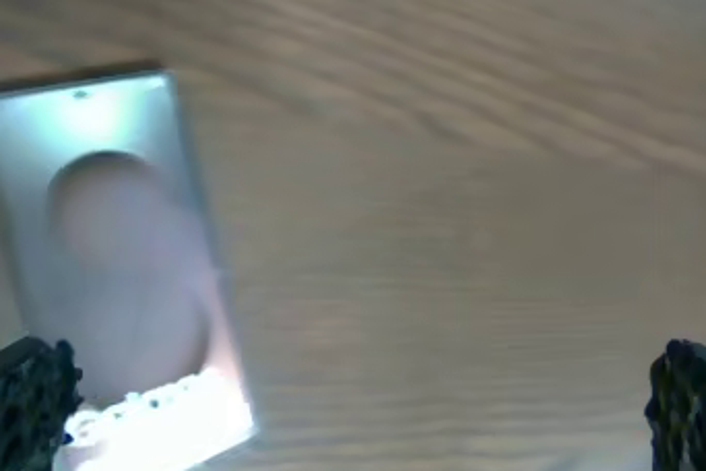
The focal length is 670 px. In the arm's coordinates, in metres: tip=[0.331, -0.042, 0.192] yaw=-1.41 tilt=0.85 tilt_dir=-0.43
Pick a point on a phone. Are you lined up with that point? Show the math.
Phone: at (112, 244)
Spot straight below the gripper: (86, 319)
Gap right in the image: about 0.007 m
Gap up in the image: about 0.028 m
Image right, in the arm's axes = (cos(yaw), sin(yaw)) = (cos(-1.41), sin(-1.41)) = (0.160, -0.987)
Image up, in the arm's axes = (-sin(yaw), cos(yaw)) = (0.987, 0.160)
Move = gap right * image right + gap up * image up = 0.007 * (0.160, -0.987) + 0.028 * (0.987, 0.160) = (0.029, -0.002) m
New position = tip + move = (0.331, -0.042) + (0.029, -0.002) = (0.360, -0.044) m
Length of the move = sqrt(0.029^2 + (-0.002)^2) = 0.029 m
Lined up (within 0.02 m)? 0.029 >= 0.02, so no
